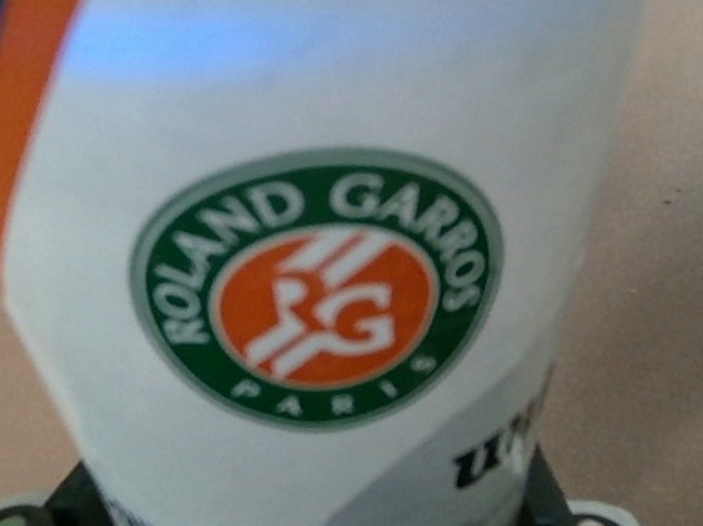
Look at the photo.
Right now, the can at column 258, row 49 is 13.5 cm from the gripper tips.
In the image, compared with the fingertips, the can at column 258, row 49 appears higher.
